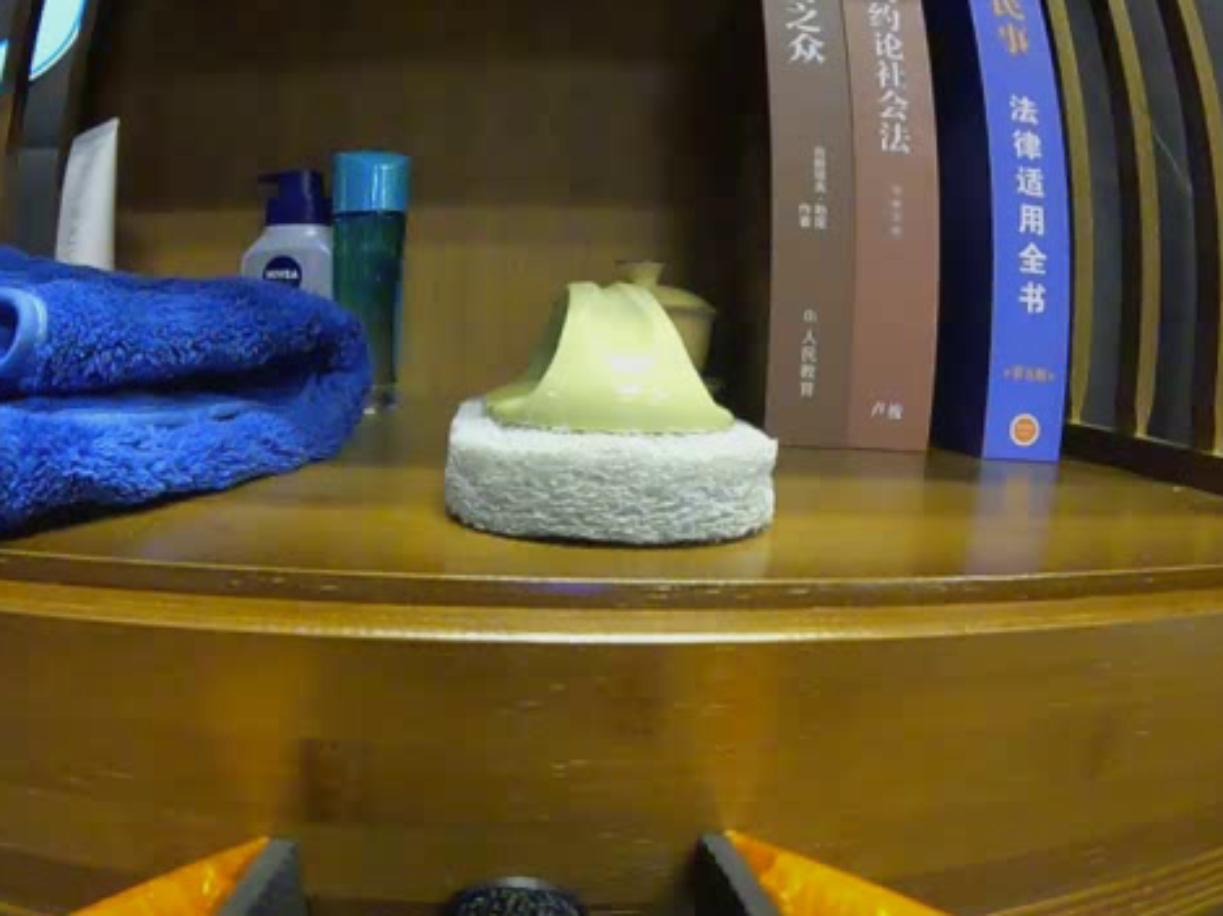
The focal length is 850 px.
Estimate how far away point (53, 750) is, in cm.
13.1
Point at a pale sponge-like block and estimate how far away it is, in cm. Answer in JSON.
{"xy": [550, 485], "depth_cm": 16.4}
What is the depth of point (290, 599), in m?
0.140
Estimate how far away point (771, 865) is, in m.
0.123
